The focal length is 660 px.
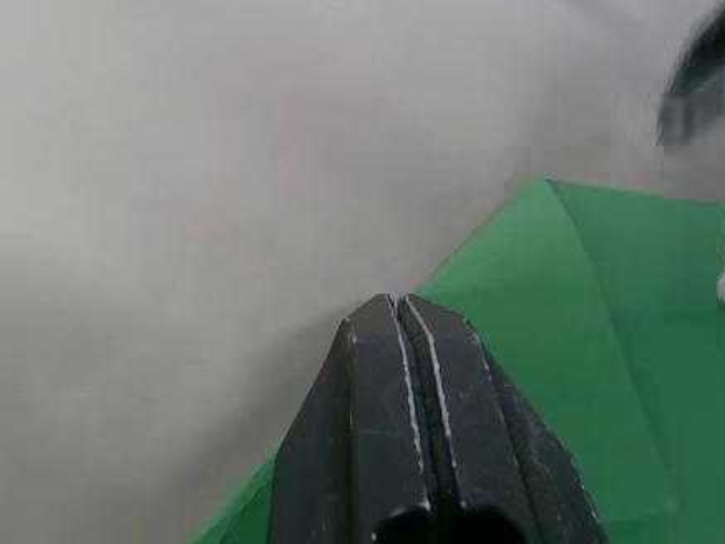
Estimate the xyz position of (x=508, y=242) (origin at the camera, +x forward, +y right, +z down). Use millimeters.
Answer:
(114, 25, -5)

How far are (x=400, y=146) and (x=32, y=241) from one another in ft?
0.218

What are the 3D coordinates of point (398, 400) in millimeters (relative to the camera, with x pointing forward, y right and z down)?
(66, 4, 13)

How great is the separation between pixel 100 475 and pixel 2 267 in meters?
0.034

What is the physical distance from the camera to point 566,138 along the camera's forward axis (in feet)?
0.448

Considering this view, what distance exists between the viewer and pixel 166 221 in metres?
0.104

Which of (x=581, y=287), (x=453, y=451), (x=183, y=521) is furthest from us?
(x=581, y=287)

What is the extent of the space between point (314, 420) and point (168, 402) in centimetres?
3.0

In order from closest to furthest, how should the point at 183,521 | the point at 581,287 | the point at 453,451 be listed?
the point at 453,451
the point at 183,521
the point at 581,287

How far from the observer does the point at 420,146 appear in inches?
4.96

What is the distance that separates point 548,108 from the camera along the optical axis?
141 millimetres

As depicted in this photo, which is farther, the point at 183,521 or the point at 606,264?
the point at 606,264

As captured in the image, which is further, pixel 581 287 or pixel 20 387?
pixel 581 287

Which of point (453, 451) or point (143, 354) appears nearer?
point (453, 451)

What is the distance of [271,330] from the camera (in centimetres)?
9.9

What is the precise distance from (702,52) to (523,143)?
35mm

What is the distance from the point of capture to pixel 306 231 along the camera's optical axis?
0.110m

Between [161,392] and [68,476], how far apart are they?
0.052 ft

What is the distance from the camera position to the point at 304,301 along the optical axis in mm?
103

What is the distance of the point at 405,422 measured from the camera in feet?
0.209

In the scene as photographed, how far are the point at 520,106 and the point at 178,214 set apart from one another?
0.076 metres

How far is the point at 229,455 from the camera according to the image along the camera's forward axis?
88 mm

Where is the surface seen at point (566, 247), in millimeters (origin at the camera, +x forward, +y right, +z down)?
(114, 35, -4)
